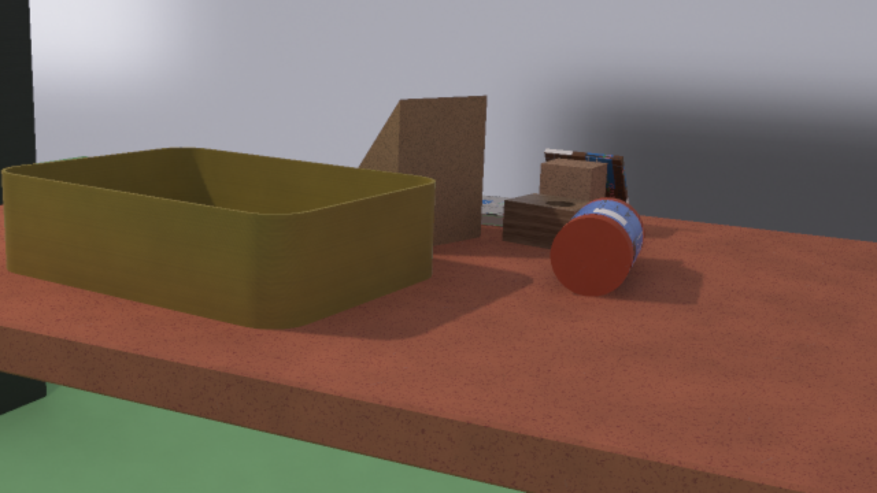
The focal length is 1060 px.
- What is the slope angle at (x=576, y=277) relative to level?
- 90°
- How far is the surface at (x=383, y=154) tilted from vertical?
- 0°
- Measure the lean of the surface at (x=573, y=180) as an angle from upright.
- 0°
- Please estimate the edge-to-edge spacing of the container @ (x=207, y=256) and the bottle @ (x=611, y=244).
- 0.082 m
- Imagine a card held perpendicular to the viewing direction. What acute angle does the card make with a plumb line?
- 13°
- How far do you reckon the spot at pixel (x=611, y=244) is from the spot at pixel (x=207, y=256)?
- 0.254 m
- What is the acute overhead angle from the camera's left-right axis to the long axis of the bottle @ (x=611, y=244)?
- 73°
